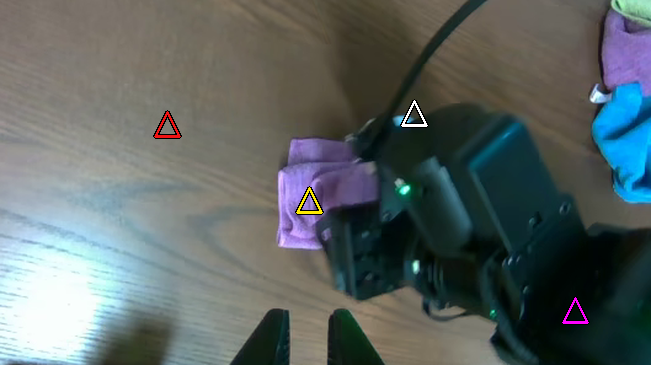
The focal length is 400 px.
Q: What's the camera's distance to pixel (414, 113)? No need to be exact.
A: approximately 48 cm
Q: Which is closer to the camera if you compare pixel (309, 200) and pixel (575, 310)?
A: pixel (575, 310)
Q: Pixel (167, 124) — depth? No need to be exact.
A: approximately 38 cm
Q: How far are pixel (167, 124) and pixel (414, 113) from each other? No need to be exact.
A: approximately 28 cm
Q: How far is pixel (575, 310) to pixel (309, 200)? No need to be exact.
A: approximately 27 cm
